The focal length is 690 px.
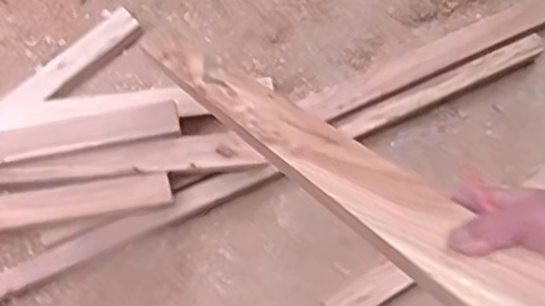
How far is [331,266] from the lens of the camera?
133.5 centimetres

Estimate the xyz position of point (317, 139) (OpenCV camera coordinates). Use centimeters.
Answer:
(4.4, -1.5, 69.6)

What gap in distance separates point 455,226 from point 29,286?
99.9 cm

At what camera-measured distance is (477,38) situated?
1.459 meters

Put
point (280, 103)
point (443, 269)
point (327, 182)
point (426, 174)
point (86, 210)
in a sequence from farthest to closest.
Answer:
point (426, 174)
point (86, 210)
point (280, 103)
point (327, 182)
point (443, 269)

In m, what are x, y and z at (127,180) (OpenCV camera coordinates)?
(-0.268, 0.050, 1.267)

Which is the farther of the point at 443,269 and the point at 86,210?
the point at 86,210

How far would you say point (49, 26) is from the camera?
1.425 metres

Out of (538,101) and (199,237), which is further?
(538,101)

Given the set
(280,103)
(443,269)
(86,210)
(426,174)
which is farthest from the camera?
(426,174)

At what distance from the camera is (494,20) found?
1487 mm

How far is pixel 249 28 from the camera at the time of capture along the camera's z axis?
4.774 ft

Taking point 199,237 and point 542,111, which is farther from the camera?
point 542,111

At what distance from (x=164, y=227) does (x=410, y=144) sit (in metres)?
0.531

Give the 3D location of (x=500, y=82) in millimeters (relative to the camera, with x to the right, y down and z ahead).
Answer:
(475, -151, 1472)

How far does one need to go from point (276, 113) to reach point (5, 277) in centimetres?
75.1

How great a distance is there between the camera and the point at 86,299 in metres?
1.310

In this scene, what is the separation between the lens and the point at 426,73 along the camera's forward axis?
4.663 ft

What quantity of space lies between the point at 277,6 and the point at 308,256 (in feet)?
1.731

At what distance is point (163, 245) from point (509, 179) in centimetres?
71.7

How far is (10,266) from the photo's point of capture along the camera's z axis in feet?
4.275

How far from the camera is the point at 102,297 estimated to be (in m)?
1.314

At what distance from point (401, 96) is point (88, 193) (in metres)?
0.643
